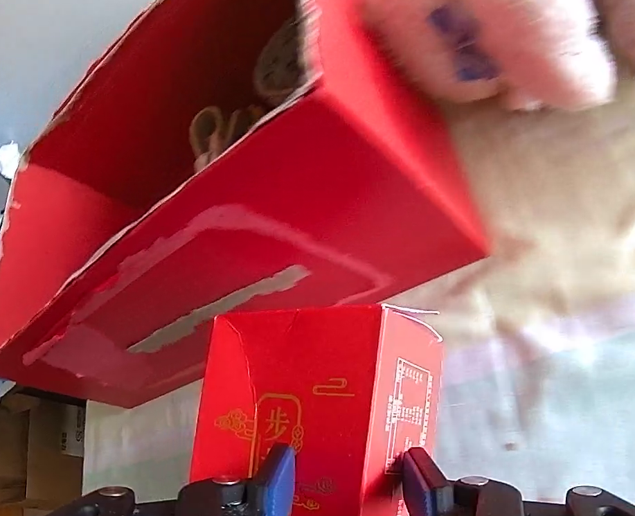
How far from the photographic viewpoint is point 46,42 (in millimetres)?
709

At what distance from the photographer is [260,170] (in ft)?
0.554

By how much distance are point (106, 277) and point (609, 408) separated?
0.213 metres

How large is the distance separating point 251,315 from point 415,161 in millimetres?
82

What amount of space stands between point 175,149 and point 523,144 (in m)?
0.273

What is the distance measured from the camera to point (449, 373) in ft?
0.731

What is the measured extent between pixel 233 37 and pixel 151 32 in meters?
0.055

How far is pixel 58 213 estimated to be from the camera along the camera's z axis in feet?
1.275

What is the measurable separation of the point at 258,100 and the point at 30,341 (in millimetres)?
231

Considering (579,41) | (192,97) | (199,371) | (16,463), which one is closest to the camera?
(579,41)

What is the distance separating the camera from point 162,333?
0.261 meters

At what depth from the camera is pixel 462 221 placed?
0.212 m

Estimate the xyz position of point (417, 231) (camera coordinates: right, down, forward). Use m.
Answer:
(0.041, -0.011, 0.211)

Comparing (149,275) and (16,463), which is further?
(16,463)

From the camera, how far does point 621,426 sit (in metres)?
0.168

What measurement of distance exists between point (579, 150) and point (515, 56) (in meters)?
0.070

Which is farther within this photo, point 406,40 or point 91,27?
point 91,27

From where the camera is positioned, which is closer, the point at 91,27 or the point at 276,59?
the point at 276,59

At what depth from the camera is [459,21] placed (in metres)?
0.193

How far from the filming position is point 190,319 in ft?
0.823

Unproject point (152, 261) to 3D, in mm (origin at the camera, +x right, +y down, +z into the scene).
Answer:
(-67, 0, 204)

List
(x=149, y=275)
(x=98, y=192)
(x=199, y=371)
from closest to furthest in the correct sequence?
(x=149, y=275), (x=199, y=371), (x=98, y=192)

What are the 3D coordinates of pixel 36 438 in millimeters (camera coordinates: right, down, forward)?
(-759, 449, 1173)
